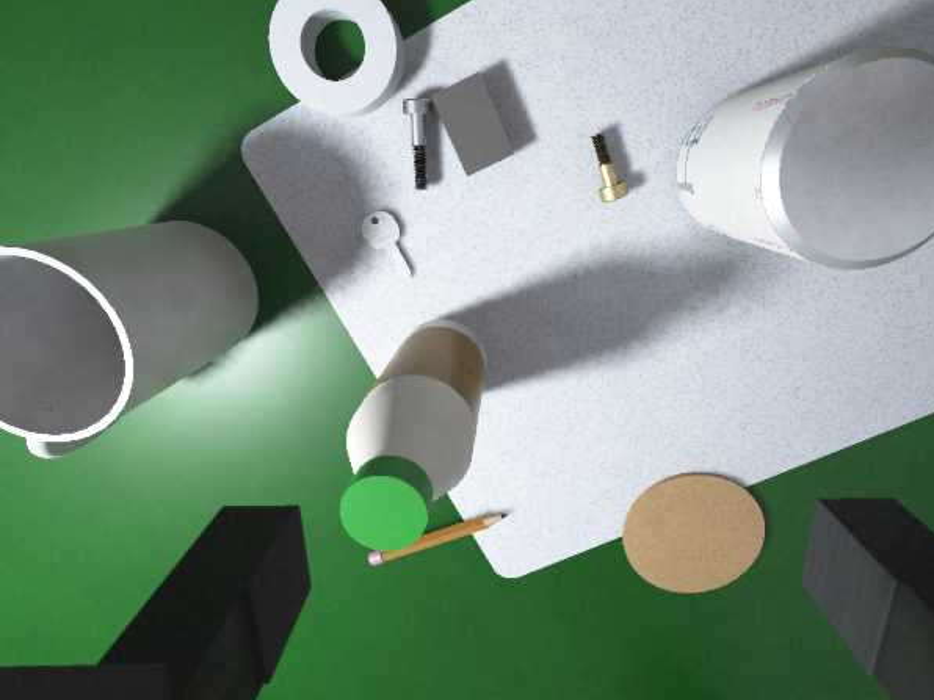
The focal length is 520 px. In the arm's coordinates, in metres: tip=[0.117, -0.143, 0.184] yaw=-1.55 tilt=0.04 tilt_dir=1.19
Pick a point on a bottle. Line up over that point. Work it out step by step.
Bottle: at (414, 434)
Where the gripper would land: (529, 285)
Error right in the image ~ -0.047 m
Error up in the image ~ -0.031 m
Image right, in the arm's axes = (cos(yaw), sin(yaw)) = (cos(-1.55), sin(-1.55)) = (0.021, -1.000)
Image up, in the arm's axes = (-sin(yaw), cos(yaw)) = (1.000, 0.021)
Move = error right * image right + error up * image up = -0.047 * (0.021, -1.000) + (-0.031) * (1.000, 0.021) = (-0.032, 0.046) m
Goal = tip + move = (0.117, -0.143) + (-0.032, 0.046) = (0.085, -0.097) m
Length of the move = sqrt((-0.032)**2 + 0.046**2) = 0.056 m
Lined up to begin with (within 0.02 m)? 0.056 >= 0.02, so no
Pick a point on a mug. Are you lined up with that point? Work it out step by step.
Mug: at (74, 345)
Where the gripper would land: (529, 285)
Error right in the image ~ -0.237 m
Error up in the image ~ -0.020 m
Image right, in the arm's axes = (cos(yaw), sin(yaw)) = (cos(-1.55), sin(-1.55)) = (0.021, -1.000)
Image up, in the arm's axes = (-sin(yaw), cos(yaw)) = (1.000, 0.021)
Move = error right * image right + error up * image up = -0.237 * (0.021, -1.000) + (-0.020) * (1.000, 0.021) = (-0.025, 0.237) m
Goal = tip + move = (0.117, -0.143) + (-0.025, 0.237) = (0.092, 0.094) m
Length of the move = sqrt((-0.025)**2 + 0.237**2) = 0.238 m
Lined up (within 0.02 m)? 0.238 >= 0.02, so no
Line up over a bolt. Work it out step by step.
Bolt: at (607, 173)
Where the gripper would land: (529, 285)
Error right in the image ~ 0.040 m
Error up in the image ~ 0.063 m
Image right, in the arm's axes = (cos(yaw), sin(yaw)) = (cos(-1.55), sin(-1.55)) = (0.021, -1.000)
Image up, in the arm's axes = (-sin(yaw), cos(yaw)) = (1.000, 0.021)
Move = error right * image right + error up * image up = 0.040 * (0.021, -1.000) + 0.063 * (1.000, 0.021) = (0.064, -0.039) m
Goal = tip + move = (0.117, -0.143) + (0.064, -0.039) = (0.181, -0.182) m
Length of the move = sqrt(0.064**2 + (-0.039)**2) = 0.075 m
Lined up to begin with (within 0.02 m)? 0.075 >= 0.02, so no
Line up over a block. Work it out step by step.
Block: at (472, 124)
Where the gripper would land: (529, 285)
Error right in the image ~ -0.030 m
Error up in the image ~ 0.088 m
Image right, in the arm's axes = (cos(yaw), sin(yaw)) = (cos(-1.55), sin(-1.55)) = (0.021, -1.000)
Image up, in the arm's axes = (-sin(yaw), cos(yaw)) = (1.000, 0.021)
Move = error right * image right + error up * image up = -0.030 * (0.021, -1.000) + 0.088 * (1.000, 0.021) = (0.087, 0.032) m
Goal = tip + move = (0.117, -0.143) + (0.087, 0.032) = (0.204, -0.111) m
Length of the move = sqrt(0.087**2 + 0.032**2) = 0.093 m
Lined up to begin with (within 0.02 m)? 0.093 >= 0.02, so no
